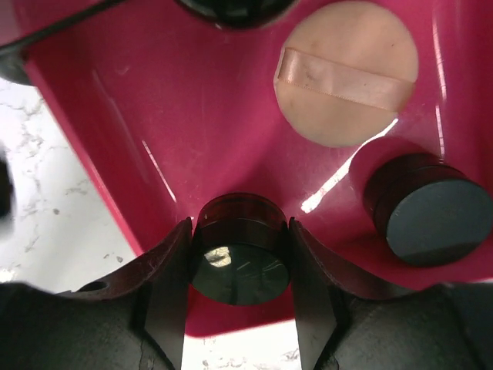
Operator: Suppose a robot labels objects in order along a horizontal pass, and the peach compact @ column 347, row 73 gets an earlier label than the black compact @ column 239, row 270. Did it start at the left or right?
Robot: right
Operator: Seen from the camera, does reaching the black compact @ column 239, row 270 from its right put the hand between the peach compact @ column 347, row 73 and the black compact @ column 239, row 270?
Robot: yes
